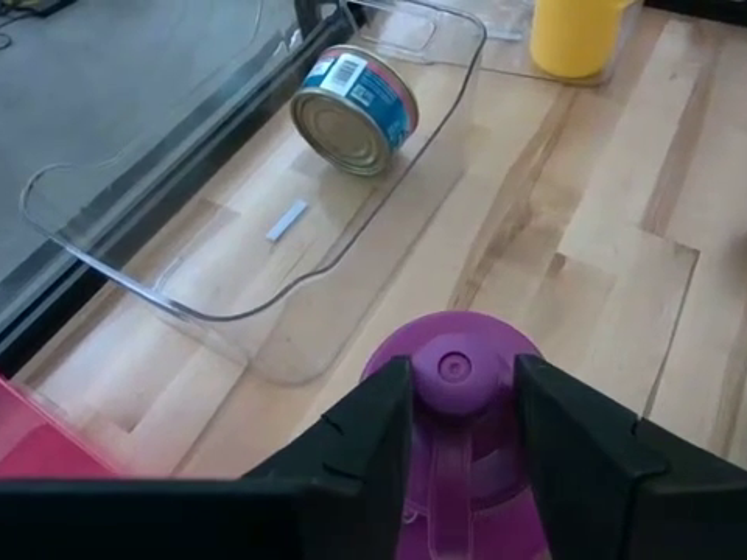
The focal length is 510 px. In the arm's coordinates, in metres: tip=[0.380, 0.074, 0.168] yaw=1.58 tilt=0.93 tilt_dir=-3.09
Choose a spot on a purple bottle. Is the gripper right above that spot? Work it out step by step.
Purple bottle: at (469, 518)
Where the gripper would land: (466, 372)
Gap right in the image ≈ -0.001 m
Gap up in the image ≈ -0.029 m
Image right, in the arm's axes = (cos(yaw), sin(yaw)) = (cos(1.58), sin(1.58)) = (-0.009, 1.000)
Image up, in the arm's axes = (-sin(yaw), cos(yaw)) = (-1.000, -0.009)
Move = gap right * image right + gap up * image up = -0.001 * (-0.009, 1.000) + (-0.029) * (-1.000, -0.009) = (0.029, -0.001) m
Target = tip + move = (0.380, 0.074) + (0.029, -0.001) = (0.409, 0.073) m
Distance to move = sqrt(0.029^2 + (-0.001)^2) = 0.029 m
Lined up (within 0.02 m)? 0.029 >= 0.02, so no
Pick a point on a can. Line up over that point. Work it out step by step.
Can: at (355, 109)
Where the gripper would land: (466, 372)
Gap right in the image ≈ -0.059 m
Gap up in the image ≈ 0.230 m
Image right, in the arm's axes = (cos(yaw), sin(yaw)) = (cos(1.58), sin(1.58)) = (-0.009, 1.000)
Image up, in the arm's axes = (-sin(yaw), cos(yaw)) = (-1.000, -0.009)
Move = gap right * image right + gap up * image up = -0.059 * (-0.009, 1.000) + 0.230 * (-1.000, -0.009) = (-0.229, -0.061) m
Target = tip + move = (0.380, 0.074) + (-0.229, -0.061) = (0.151, 0.013) m
Distance to move = sqrt((-0.229)^2 + (-0.061)^2) = 0.237 m
Lined up before moving (within 0.02 m)? 0.237 >= 0.02, so no
